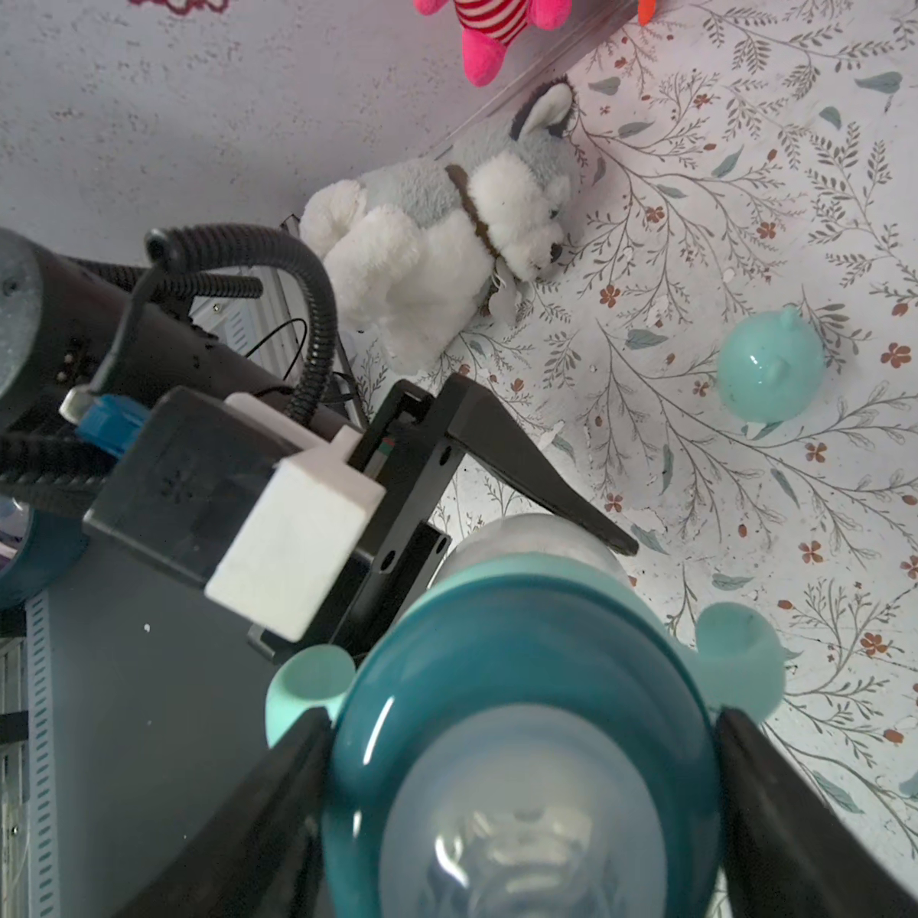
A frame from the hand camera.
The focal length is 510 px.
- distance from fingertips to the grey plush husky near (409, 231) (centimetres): 37
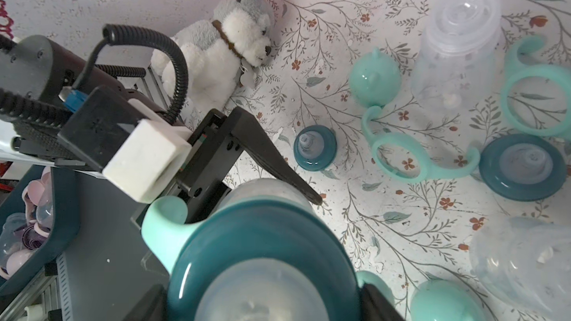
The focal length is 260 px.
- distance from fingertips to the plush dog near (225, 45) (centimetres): 42
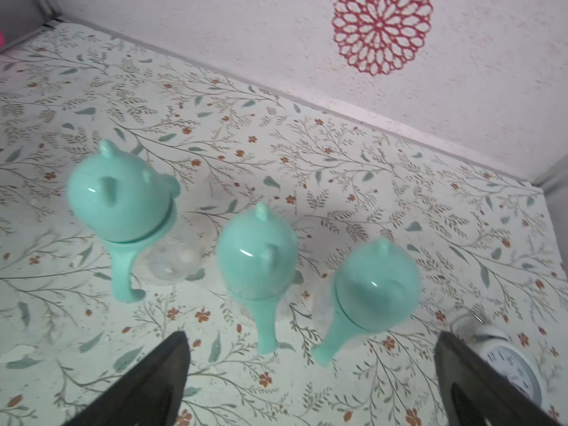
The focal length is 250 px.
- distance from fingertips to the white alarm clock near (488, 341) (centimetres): 33
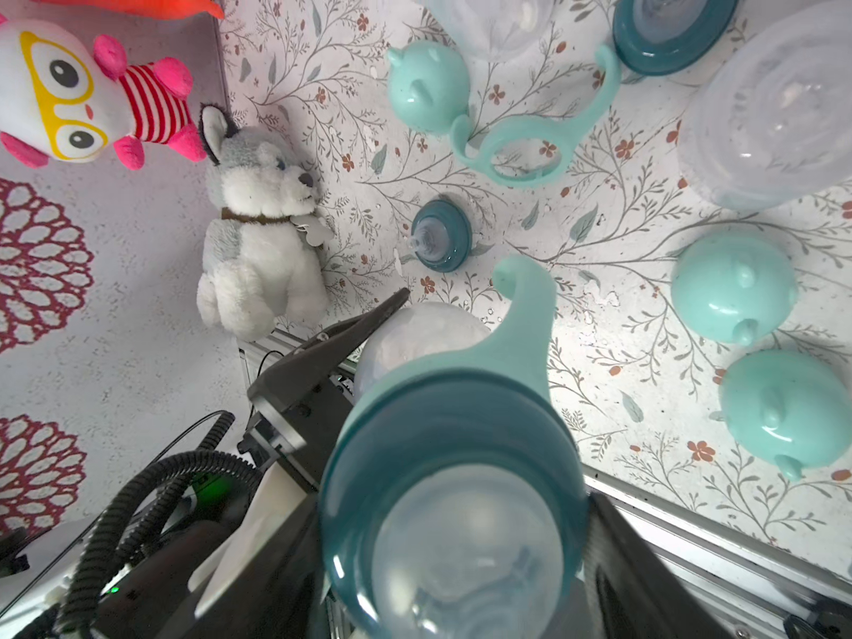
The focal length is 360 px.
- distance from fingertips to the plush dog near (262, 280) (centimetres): 41
